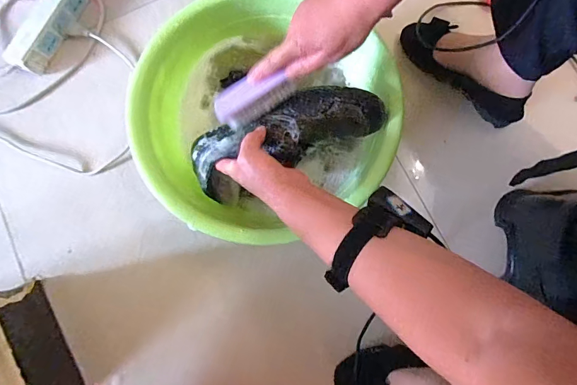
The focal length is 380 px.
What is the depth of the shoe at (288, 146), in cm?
49.6
